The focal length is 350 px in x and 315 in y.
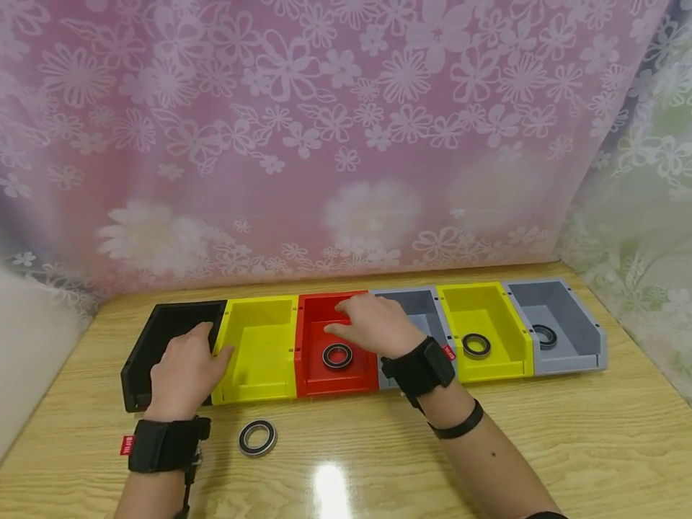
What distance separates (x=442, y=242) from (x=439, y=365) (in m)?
0.342

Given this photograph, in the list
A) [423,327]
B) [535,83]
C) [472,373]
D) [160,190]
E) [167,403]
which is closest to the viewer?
[167,403]

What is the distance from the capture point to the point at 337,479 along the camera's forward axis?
45.2cm

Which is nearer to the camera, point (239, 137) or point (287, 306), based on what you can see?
point (239, 137)

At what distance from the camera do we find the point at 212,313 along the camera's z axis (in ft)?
1.965

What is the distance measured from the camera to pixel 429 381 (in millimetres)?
375

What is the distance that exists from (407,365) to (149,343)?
411 mm

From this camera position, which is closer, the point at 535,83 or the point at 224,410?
the point at 535,83

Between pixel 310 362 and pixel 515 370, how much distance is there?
0.334 metres

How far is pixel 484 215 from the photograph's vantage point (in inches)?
24.06

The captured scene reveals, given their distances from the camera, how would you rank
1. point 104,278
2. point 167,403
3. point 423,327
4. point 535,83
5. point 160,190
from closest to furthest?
point 167,403 → point 535,83 → point 160,190 → point 423,327 → point 104,278

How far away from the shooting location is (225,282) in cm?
73.7

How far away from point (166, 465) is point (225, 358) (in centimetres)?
15.0

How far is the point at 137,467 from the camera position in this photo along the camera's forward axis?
1.220 feet

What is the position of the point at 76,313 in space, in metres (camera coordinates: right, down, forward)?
(-0.478, 0.106, 0.660)

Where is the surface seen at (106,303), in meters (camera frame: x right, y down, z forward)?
(-0.486, 0.099, 0.751)

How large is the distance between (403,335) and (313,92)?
14.35 inches

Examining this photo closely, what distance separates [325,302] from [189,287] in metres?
0.313

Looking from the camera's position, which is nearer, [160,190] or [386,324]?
[386,324]

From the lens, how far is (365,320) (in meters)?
0.424

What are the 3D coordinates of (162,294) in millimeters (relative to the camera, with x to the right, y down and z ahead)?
(-387, 82, 769)

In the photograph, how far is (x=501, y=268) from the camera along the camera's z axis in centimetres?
76.5

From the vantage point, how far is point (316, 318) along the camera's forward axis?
0.633 meters
